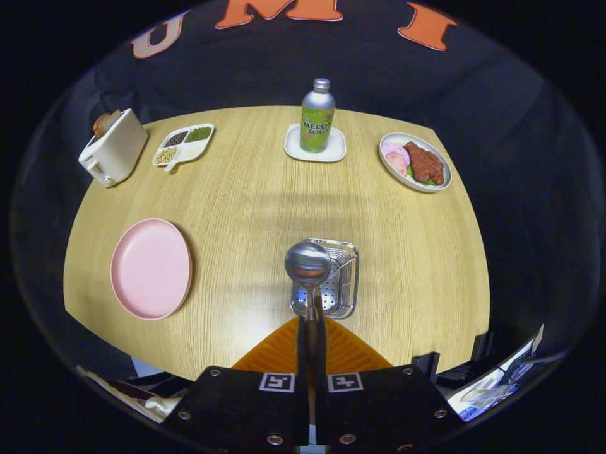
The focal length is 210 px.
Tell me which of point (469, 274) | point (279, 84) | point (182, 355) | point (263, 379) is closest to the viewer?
point (263, 379)

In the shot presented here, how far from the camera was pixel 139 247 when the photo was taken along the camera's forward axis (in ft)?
1.013

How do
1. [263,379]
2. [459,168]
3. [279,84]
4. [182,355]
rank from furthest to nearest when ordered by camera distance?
[459,168] → [279,84] → [182,355] → [263,379]

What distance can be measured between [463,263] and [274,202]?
0.402 m

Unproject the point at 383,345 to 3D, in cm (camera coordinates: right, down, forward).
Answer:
(12.4, 21.3, 25.4)

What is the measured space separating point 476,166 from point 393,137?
574mm

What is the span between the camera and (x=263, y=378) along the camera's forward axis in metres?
0.059

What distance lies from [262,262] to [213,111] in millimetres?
565

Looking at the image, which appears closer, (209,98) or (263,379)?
(263,379)

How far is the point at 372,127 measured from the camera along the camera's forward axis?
492mm

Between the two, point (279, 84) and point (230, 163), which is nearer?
point (230, 163)

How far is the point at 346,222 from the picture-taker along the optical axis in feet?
1.165

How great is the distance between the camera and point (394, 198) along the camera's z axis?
38.3cm

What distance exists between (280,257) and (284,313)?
0.102 meters

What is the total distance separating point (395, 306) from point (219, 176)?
433 mm

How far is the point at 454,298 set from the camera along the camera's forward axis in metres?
0.288

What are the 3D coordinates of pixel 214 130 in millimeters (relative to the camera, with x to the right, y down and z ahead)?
(-240, -299, 464)

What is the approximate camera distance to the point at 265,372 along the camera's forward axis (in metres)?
0.070

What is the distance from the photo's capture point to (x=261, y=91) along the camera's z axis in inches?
20.72

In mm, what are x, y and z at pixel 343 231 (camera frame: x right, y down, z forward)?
(68, 8, 348)

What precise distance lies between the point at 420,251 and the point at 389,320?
0.499ft

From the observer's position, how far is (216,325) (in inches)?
10.50

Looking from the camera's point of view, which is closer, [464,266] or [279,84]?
[464,266]
